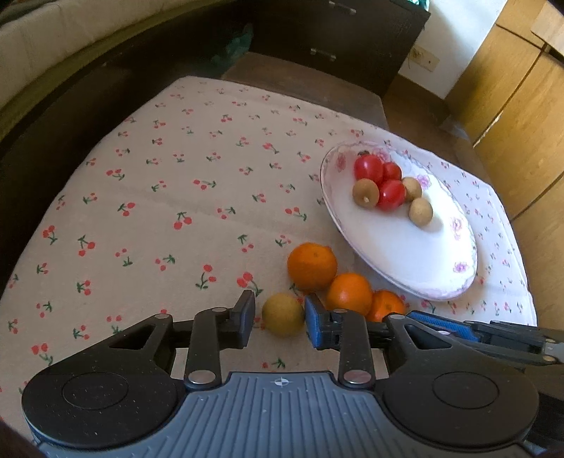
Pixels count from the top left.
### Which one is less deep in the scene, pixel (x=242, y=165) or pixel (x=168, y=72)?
Pixel (x=242, y=165)

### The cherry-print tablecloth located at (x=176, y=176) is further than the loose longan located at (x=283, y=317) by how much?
Approximately 5.5 cm

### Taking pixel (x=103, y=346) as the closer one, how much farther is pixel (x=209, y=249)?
Approximately 11.6 cm

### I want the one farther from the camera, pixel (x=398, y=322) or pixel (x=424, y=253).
Pixel (x=424, y=253)

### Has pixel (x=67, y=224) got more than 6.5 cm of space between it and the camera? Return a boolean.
True

